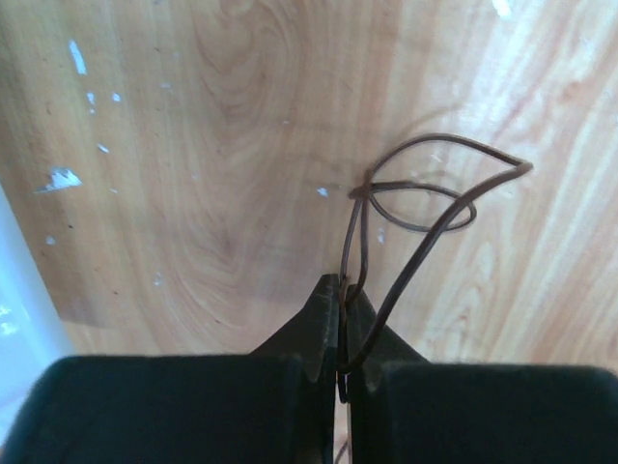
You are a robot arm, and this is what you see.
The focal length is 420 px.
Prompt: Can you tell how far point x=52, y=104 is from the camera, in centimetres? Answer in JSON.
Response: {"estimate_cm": 13}

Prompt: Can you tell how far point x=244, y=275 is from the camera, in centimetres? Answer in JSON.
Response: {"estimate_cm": 16}

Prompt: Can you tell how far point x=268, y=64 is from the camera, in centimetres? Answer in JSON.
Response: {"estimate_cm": 12}

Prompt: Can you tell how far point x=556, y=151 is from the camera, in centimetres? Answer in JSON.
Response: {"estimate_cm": 12}

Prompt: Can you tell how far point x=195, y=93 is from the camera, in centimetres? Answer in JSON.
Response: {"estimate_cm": 12}

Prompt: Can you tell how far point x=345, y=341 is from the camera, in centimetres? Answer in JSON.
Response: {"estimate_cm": 9}

